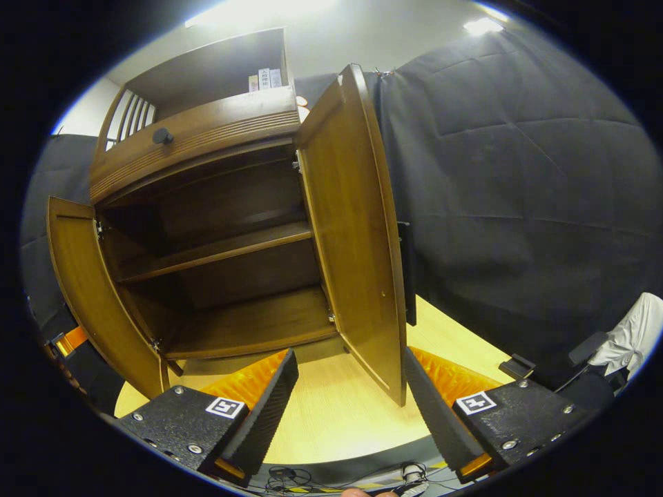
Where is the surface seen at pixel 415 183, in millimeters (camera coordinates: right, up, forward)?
(373, 337, 908)

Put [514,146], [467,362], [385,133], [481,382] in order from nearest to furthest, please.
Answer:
[481,382]
[467,362]
[514,146]
[385,133]

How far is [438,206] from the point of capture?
0.82 metres

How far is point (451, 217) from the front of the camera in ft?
2.53

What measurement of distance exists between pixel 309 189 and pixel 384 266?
256 mm

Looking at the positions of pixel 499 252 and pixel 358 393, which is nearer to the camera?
pixel 358 393

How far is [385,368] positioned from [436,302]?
31.68 inches

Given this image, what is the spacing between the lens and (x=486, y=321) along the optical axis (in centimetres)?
67.0

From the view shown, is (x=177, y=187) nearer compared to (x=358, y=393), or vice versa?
(x=358, y=393)

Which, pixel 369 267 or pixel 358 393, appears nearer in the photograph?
pixel 369 267

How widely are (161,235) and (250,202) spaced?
1.166 feet

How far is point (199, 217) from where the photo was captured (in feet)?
2.06

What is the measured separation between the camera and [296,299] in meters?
0.69

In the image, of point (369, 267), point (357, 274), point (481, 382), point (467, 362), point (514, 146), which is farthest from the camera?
point (514, 146)

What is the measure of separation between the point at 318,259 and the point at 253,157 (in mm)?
299

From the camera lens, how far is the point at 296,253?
0.72m

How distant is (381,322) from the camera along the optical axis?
22.4cm

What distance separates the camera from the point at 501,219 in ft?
1.89

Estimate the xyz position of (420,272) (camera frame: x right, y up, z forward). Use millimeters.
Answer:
(429, -129, 996)

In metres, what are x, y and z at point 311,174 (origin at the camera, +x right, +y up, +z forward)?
(-0.035, 0.137, 0.345)

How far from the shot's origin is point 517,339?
1.740 feet

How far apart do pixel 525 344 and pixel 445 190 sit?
30.06 inches

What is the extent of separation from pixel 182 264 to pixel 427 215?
2.946 feet
